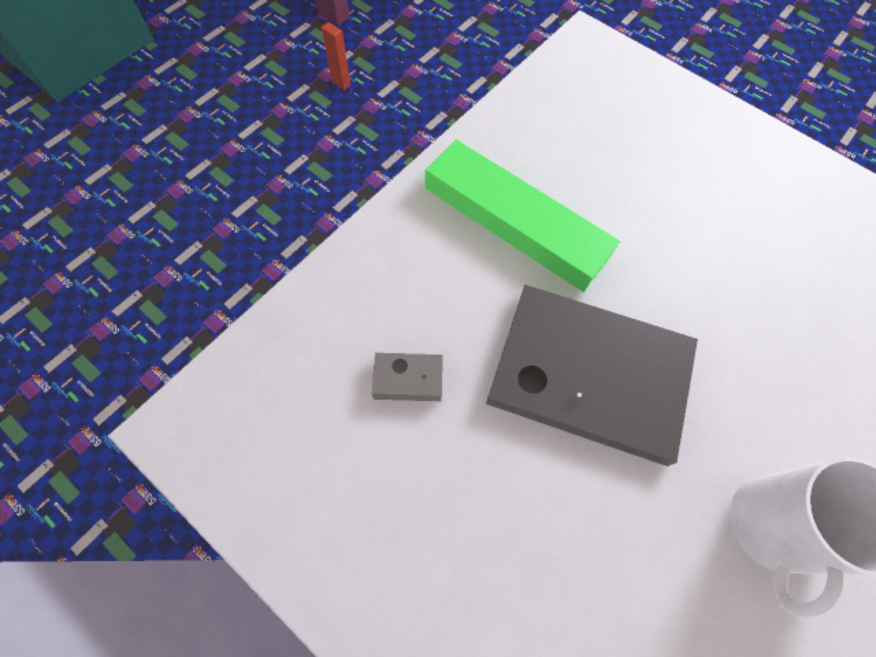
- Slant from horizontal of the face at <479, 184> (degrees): 0 degrees
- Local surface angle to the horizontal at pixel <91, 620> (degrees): 90 degrees
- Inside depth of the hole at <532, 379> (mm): 19 millimeters
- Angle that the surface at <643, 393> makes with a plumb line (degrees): 90 degrees
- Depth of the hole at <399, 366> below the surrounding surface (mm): 9 millimeters
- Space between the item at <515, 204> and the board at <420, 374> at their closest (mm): 159 millimeters
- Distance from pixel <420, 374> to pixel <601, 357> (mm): 180 millimeters
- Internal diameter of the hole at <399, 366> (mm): 16 millimeters
